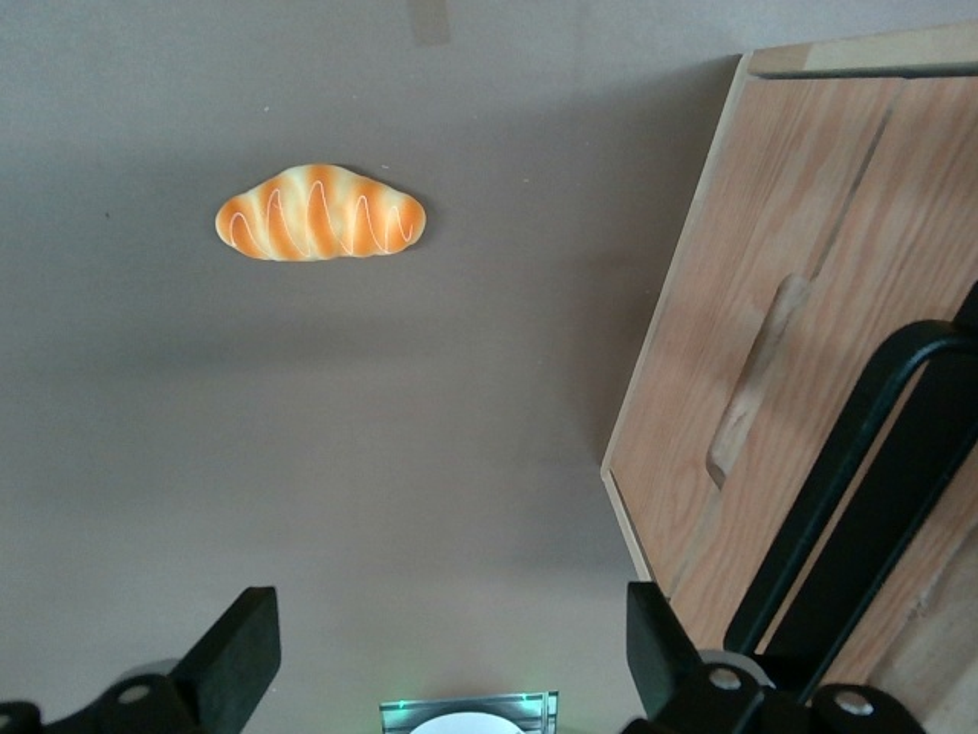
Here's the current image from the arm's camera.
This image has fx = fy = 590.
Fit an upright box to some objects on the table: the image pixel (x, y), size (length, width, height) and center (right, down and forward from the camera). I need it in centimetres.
- orange striped bread: [323, 211]; [13.2, 5.7, 3.7]; [-11.1, -10.5, 39.9] cm

